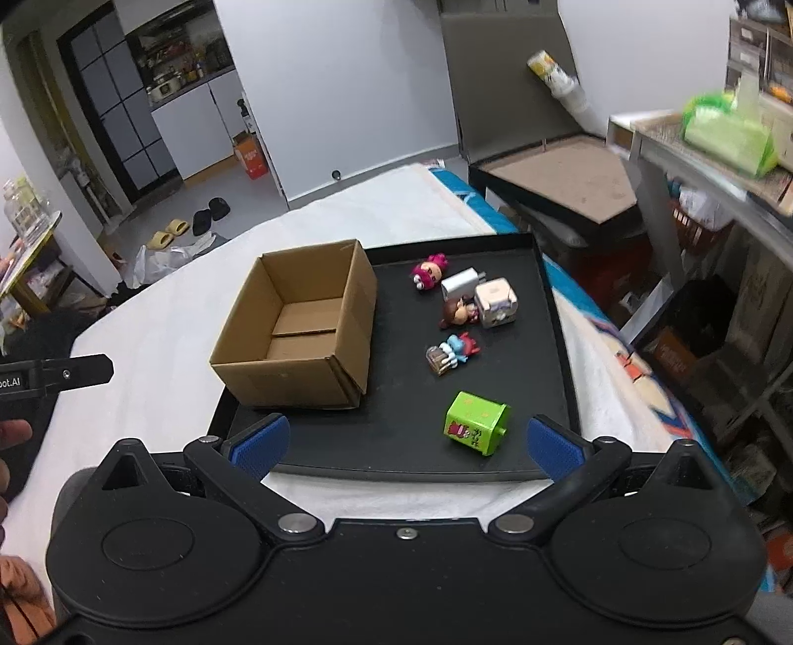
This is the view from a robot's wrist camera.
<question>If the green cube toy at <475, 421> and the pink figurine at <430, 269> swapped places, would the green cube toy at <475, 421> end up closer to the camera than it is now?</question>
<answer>No.</answer>
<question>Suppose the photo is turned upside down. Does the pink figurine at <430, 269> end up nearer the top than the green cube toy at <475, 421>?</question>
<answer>No.</answer>
